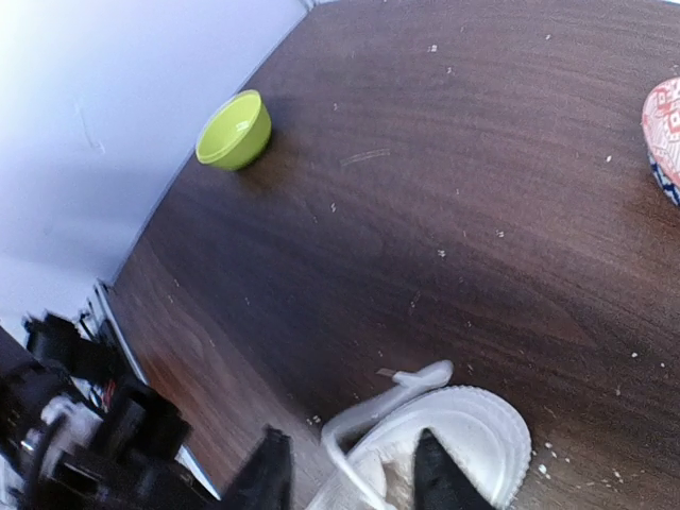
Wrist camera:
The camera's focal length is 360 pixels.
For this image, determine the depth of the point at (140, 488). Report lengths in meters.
That's 0.102 m.
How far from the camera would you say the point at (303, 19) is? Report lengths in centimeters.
About 61.8 cm from the camera.
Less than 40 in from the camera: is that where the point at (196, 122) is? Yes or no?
yes
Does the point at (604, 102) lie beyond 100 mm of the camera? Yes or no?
yes
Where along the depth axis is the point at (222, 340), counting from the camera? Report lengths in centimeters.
About 34.5 cm.
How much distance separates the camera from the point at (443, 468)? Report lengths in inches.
3.4 in or so.
